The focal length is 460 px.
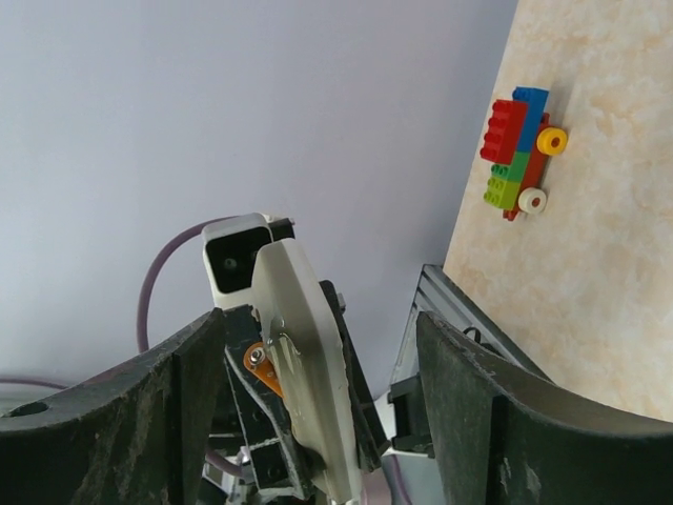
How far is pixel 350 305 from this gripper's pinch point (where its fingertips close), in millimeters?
619

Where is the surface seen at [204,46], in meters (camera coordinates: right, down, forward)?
(-0.166, -0.258, 0.569)

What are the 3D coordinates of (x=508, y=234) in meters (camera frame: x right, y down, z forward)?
(0.208, -0.022, 0.553)

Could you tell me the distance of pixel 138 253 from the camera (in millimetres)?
653

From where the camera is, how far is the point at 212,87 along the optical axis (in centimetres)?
58.9

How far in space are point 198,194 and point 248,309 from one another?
0.418 meters

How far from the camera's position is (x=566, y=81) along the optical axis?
18.87 inches

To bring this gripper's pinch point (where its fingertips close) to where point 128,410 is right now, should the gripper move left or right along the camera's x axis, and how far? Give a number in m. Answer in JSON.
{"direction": "left", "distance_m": 0.029}

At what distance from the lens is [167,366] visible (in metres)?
0.094

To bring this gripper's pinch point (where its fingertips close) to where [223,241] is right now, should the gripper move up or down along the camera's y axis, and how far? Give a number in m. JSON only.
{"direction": "up", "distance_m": 0.028}

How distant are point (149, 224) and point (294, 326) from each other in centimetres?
57.3

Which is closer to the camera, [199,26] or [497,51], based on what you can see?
[199,26]

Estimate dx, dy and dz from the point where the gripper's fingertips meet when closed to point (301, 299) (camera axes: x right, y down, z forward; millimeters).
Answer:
(-5, -8, -15)

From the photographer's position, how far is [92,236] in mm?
629

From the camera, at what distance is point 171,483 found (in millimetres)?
94

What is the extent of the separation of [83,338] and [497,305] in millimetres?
603

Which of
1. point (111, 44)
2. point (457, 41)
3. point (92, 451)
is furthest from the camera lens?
point (457, 41)

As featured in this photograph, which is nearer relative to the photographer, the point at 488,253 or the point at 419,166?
the point at 488,253

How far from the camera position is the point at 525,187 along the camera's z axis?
49.7 cm

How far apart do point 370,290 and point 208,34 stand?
17.50 inches

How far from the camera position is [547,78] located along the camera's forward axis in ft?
1.667

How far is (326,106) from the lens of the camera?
62.9cm

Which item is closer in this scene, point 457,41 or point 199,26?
point 199,26

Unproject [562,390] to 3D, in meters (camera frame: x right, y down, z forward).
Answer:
(0.042, 0.026, 0.084)

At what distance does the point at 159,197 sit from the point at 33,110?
0.586 ft

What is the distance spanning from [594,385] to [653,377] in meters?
0.060

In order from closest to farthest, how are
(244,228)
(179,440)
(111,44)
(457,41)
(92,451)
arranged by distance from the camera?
(92,451)
(179,440)
(244,228)
(111,44)
(457,41)
